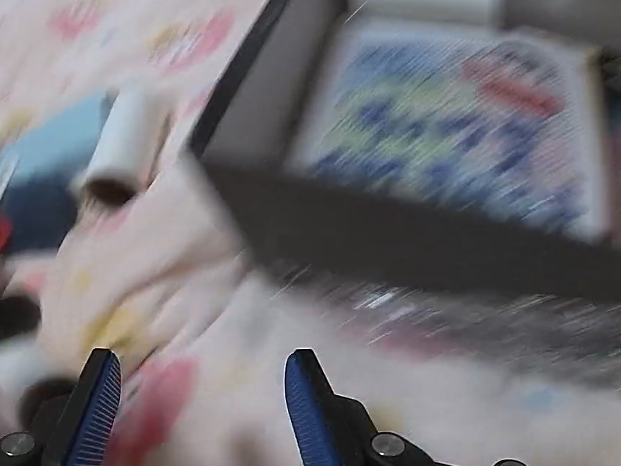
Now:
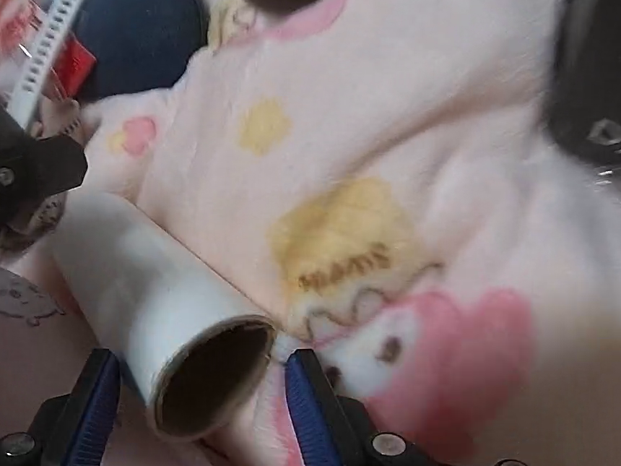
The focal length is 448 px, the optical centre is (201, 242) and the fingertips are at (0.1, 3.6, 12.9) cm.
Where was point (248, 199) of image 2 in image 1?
[73, 320]
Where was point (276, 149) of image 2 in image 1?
[86, 292]
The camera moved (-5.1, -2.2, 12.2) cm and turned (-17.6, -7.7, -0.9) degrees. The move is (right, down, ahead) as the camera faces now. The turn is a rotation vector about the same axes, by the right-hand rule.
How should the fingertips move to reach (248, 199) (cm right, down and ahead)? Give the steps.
Match in image 1: (73, 320)
Lens distortion: too large to triangulate
Estimated depth: about 12.9 cm
Right of the camera = (x - centre x) * depth / focal length = (248 - 201) * 12.9 / 448 = 1.4 cm
Down from the camera = (y - centre y) * depth / focal length = (199 - 242) * 12.9 / 448 = -1.2 cm
Offset = (right, down, depth) - fingertips = (1.4, -1.2, 12.9) - (0.1, 3.6, 12.9) = (1.3, -4.8, 0.0) cm
Between the fingers? no
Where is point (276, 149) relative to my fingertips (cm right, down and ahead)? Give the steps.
Match in image 1: (86, 292)
Lens distortion: small
Corrected for the turn = (86, 292) rotated by (17.6, 7.7, 0.9) degrees = (148, 152)
Parallax in x = 148 - 276 = -128 px
Pixels from centre = 148 - 201 = -53 px
Depth = (focal length * move right - pixels from centre * move ahead) / parallax = (448 * (-5.1) - (-53) * 12.2) / (-128) = (-2284.8 - (-646.6)) / (-128) = -1638.2 / (-128) = 12.8 cm
Right of the camera = (x - centre x) * depth / focal length = (276 - 201) * 12.8 / 448 = 2.1 cm
Down from the camera = (y - centre y) * depth / focal length = (149 - 242) * 12.8 / 448 = -2.7 cm
Offset = (right, down, depth) - fingertips = (2.1, -2.7, 12.8) - (0.1, 3.6, 12.9) = (2.0, -6.3, -0.1) cm
Between the fingers? no
